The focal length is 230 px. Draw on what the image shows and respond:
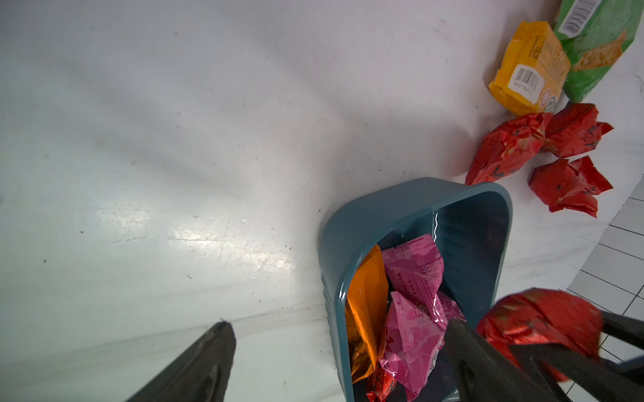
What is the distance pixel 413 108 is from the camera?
183 millimetres

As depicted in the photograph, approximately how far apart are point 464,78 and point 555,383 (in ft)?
0.685

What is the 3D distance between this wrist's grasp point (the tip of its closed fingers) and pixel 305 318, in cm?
12.9

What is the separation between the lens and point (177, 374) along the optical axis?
65mm

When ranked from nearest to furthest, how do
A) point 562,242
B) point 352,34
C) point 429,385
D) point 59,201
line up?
point 59,201, point 352,34, point 429,385, point 562,242

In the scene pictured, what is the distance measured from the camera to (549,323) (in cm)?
13.7

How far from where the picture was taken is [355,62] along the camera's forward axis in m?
0.151

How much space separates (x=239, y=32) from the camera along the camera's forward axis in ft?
0.393

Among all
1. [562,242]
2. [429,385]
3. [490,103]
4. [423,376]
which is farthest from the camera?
[562,242]

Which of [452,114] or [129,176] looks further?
[452,114]

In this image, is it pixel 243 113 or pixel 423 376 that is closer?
pixel 243 113

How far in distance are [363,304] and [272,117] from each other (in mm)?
142

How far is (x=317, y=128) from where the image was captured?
155 millimetres

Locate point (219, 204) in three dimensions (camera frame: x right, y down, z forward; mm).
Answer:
(-68, 2, 144)

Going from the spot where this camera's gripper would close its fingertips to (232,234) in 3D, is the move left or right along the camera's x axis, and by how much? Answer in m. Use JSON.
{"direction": "left", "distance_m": 0.065}

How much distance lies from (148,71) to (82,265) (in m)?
0.104

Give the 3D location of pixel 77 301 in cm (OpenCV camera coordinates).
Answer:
(-14.2, 5.4, 12.7)

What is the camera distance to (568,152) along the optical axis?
0.855ft

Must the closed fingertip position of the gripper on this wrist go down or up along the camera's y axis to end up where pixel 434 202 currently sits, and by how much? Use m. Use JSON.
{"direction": "up", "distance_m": 0.049}

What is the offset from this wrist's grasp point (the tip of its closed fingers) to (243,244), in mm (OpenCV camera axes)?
(-60, -21, 64)

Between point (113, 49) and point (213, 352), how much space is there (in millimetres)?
130

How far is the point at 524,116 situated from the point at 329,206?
0.689 ft

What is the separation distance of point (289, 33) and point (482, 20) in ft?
0.550

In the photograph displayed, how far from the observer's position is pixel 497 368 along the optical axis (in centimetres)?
6.5

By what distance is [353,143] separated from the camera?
0.559ft

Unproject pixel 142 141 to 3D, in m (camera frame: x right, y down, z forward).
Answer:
(-0.096, -0.029, 0.117)
